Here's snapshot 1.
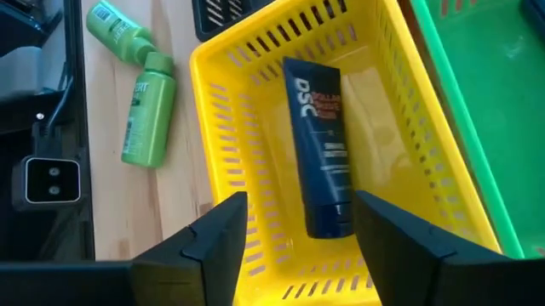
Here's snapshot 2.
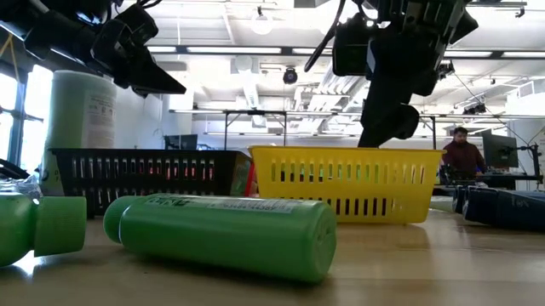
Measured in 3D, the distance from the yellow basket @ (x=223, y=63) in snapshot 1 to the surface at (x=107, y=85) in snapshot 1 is 19.3 cm.
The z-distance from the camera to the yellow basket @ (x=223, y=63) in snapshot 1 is 17.1 cm.
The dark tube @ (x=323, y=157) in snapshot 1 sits 15.1 cm from the camera.
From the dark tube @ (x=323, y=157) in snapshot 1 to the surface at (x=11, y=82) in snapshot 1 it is 66.6 cm.
